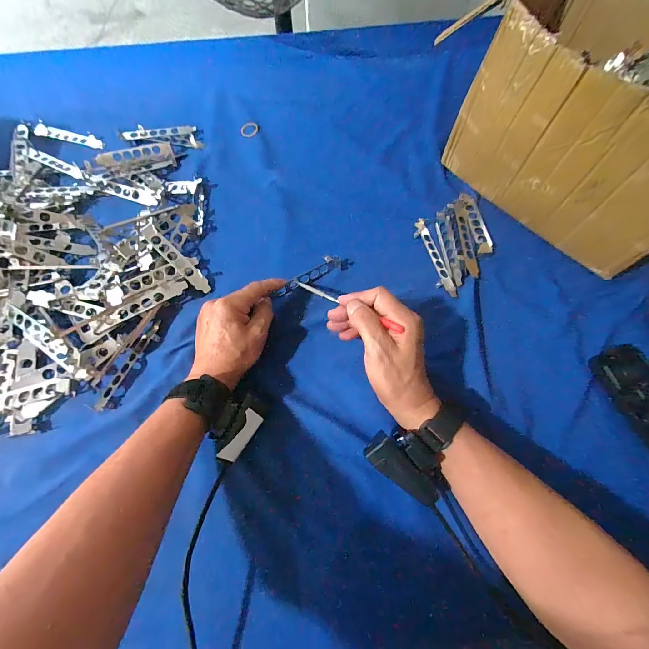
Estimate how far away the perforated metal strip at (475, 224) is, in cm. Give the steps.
Endpoints: (464, 193), (486, 254)
True size ~ 9.2 cm
Size in the image = sqrt((486 - 464)**2 + (254 - 193)**2) = 65 px
Focal length ~ 310 px
Distance = focal length * true size / size in the image = 310 * 9.2 / 65 = 43.9 cm
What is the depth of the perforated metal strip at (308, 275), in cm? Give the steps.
Endpoints: (273, 295), (341, 259)
True size ~ 10.1 cm
Size in the image = sqrt((341 - 273)**2 + (295 - 259)**2) = 77 px
Distance = focal length * true size / size in the image = 310 * 10.1 / 77 = 40.7 cm
